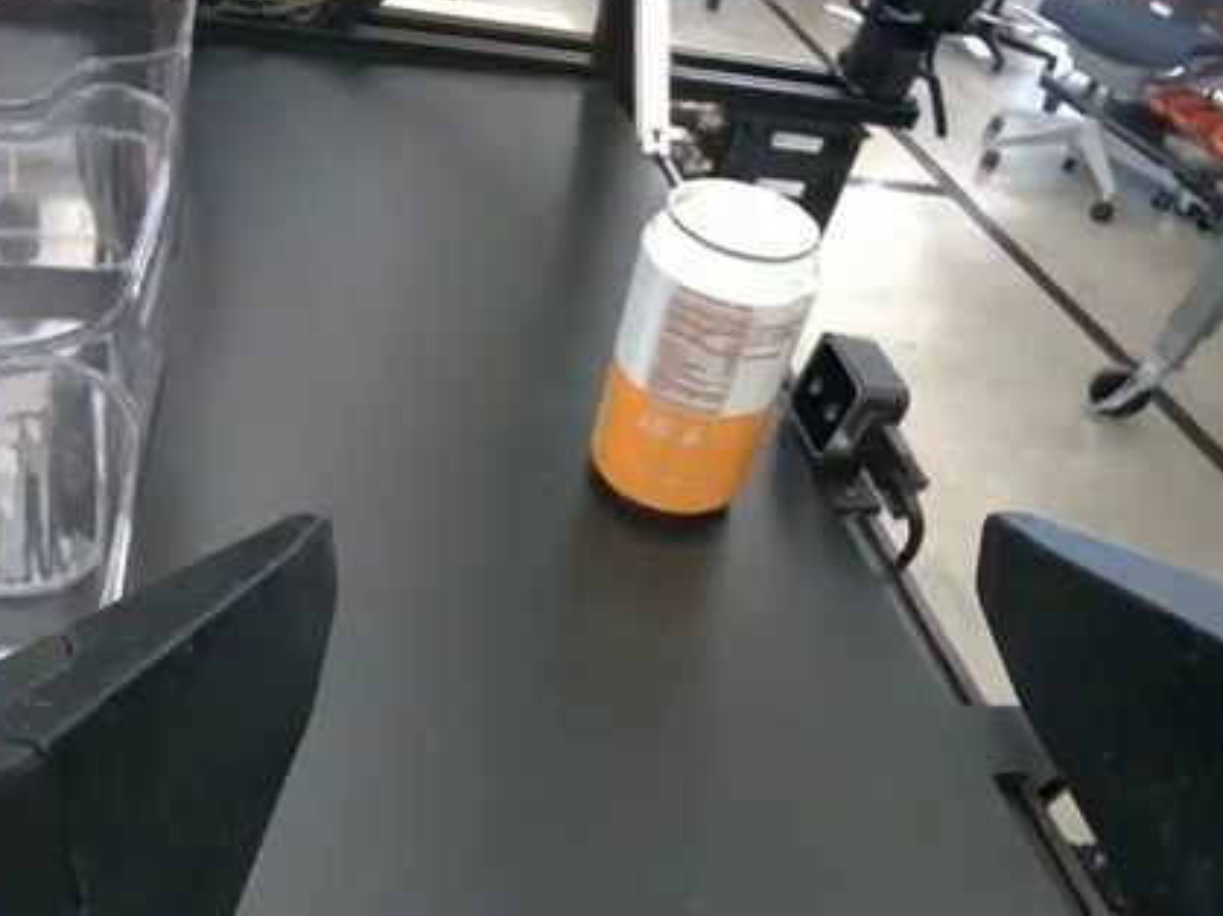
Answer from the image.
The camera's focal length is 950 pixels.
Q: Am I right that the can at pixel x=725, y=275 is wider than 3 cm? (Y/N)
A: Y
Q: Please tell me how long the can at pixel x=725, y=275 is. [centimeters] Leave out the unit.
A: 12.7
